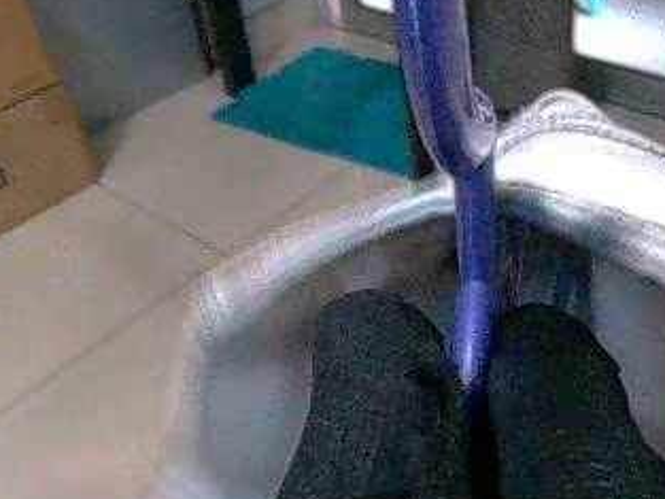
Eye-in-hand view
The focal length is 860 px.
Query: Distance from camera: which is greater, the spot at (498, 457) or the spot at (26, 406)?
Result: The spot at (26, 406).
Query: How far is the spot at (661, 260) from the spot at (26, 406)? A rough figure will do. Say it as you would aloud.
Result: One hundred sixteen centimetres.
Query: depth from camera for the spot at (566, 294)
A rough figure will do. Say it as you would aloud.
Result: Eleven centimetres.
Query: Find the real distance, not the image one, between the spot at (612, 247) and the spot at (566, 294). A rough figure will do. Say it as you would aloud.
Result: Two centimetres.
Query: Report the depth value at the spot at (661, 260). A rough figure will do. Say it as you would aloud.
Result: Nine centimetres.
Query: the depth at the spot at (634, 480)? A rough figure will do. Say it as you would aloud.
Result: Six centimetres.
Query: Is the spot at (653, 230) more than 20 centimetres from where the picture was taken?
Result: No.
